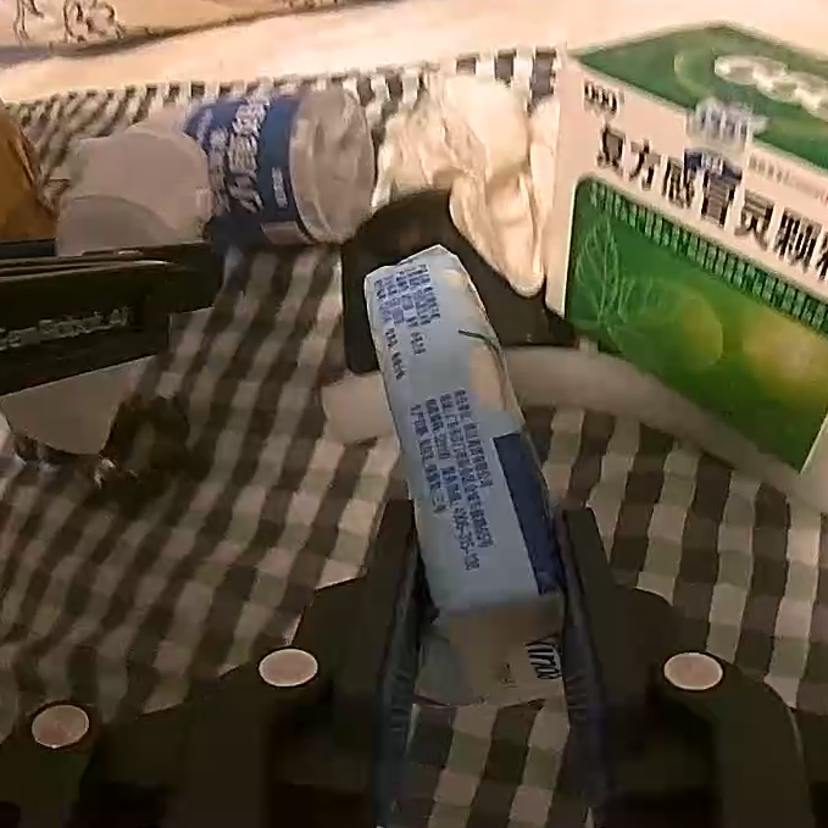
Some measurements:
Checking: how far is the blue-and-white pack at x=485, y=528 from my camera right now?
A. 5.5 cm
B. 1.6 cm
C. 10.4 cm
D. 2.9 cm
=> C.
Hey, how wide's the blue-and-white pack at x=485, y=528?
A. 1.9 cm
B. 10.2 cm
C. 3.3 cm
D. 5.8 cm
=> A.
Estimate, in the real 3D scene, the distance from the box at x=756, y=204 to the blue-and-white pack at x=485, y=528.
A. 4.7 cm
B. 9.2 cm
C. 2.4 cm
=> B.
